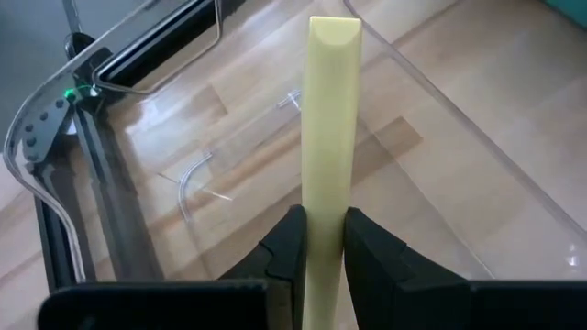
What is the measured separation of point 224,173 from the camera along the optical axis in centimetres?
22.4

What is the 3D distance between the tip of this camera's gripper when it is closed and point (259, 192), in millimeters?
105

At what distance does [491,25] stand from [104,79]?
1.052ft

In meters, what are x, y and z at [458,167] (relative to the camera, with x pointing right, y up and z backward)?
(0.098, 0.001, -0.178)

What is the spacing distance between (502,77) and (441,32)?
5.2cm

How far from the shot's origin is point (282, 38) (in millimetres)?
250

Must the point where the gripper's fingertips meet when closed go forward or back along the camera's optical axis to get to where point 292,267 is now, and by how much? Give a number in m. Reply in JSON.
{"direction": "back", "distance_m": 0.046}

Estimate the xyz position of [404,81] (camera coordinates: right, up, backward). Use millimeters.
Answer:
(76, 61, -206)

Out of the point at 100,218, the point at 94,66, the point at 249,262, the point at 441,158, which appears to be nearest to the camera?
the point at 249,262

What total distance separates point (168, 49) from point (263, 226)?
0.200 metres

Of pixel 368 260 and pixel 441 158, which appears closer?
pixel 368 260

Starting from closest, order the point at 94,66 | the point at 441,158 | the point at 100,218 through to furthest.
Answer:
the point at 441,158 < the point at 100,218 < the point at 94,66

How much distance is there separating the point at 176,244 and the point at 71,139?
0.149m

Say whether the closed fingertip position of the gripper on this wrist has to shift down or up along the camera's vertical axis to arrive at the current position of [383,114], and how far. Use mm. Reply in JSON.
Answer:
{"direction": "up", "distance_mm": 56}

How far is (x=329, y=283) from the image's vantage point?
0.107m

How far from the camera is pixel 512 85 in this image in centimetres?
18.3

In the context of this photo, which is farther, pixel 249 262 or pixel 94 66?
pixel 94 66

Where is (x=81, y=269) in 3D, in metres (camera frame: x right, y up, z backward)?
(-0.161, -0.076, -0.220)

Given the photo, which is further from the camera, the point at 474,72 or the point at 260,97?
the point at 260,97

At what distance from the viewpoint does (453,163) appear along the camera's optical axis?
18.0 centimetres

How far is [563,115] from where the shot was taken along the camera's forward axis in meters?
0.170

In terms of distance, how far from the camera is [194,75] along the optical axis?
0.268 metres

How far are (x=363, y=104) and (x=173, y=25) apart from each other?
0.193 meters

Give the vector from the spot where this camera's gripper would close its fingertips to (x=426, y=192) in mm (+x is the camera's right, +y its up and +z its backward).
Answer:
(68, 4, -69)

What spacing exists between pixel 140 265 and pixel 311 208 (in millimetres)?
170

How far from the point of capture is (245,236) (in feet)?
0.661

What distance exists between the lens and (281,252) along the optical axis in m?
0.070
